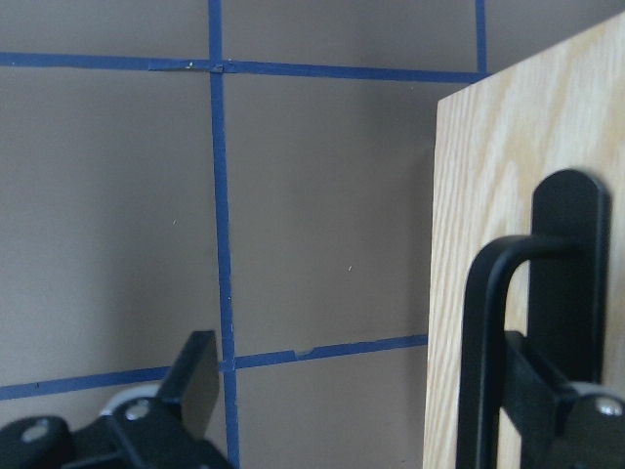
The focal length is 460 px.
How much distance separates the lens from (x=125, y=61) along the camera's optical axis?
34.1 cm

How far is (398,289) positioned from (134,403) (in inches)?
12.75

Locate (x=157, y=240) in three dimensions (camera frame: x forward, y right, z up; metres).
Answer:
(0.352, -0.126, -0.006)

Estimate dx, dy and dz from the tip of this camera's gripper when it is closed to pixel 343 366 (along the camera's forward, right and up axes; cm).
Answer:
(23.5, 0.8, -7.7)

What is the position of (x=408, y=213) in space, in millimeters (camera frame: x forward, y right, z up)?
(404, 78, 17)

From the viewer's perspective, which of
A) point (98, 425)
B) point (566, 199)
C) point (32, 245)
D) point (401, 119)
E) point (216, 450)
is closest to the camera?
point (216, 450)

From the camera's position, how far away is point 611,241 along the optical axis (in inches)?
6.06

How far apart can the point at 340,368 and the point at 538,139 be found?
262 millimetres

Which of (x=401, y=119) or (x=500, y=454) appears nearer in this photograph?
(x=500, y=454)

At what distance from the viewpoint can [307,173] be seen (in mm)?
380

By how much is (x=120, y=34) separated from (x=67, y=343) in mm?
233

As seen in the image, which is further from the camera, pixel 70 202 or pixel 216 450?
pixel 70 202

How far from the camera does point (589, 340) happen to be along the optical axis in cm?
15.3

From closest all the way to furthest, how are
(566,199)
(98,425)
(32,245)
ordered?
(98,425)
(566,199)
(32,245)

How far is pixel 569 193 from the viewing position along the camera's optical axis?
0.167 m

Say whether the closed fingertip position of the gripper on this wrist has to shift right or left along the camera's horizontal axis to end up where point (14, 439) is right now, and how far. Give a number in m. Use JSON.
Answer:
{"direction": "left", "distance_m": 0.072}

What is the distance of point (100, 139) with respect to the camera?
0.339 meters

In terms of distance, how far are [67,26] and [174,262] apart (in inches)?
7.40

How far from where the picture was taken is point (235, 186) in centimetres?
36.5

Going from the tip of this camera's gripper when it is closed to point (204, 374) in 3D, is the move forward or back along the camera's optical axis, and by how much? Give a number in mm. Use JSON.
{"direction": "back", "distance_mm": 32}

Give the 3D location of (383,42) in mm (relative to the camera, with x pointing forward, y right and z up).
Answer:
(393, 54, 164)

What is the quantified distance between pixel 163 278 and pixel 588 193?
295 millimetres

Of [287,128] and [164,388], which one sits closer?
[164,388]

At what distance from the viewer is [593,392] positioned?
111 mm

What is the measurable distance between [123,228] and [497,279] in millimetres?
289

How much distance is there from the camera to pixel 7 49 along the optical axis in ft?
1.054

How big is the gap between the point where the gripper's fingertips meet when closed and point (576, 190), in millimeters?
97
